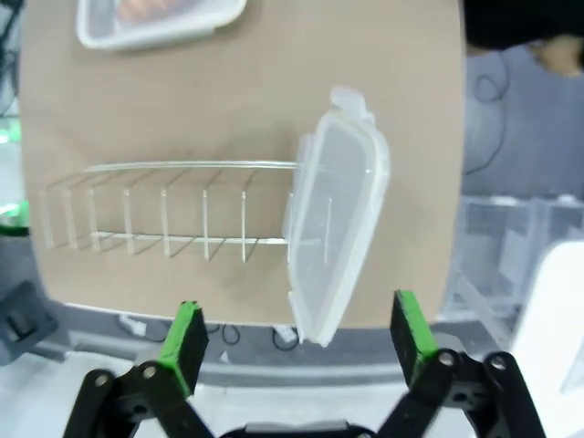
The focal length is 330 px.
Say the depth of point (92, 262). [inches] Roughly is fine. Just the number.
16
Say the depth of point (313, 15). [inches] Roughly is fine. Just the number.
12
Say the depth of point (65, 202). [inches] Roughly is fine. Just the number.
15
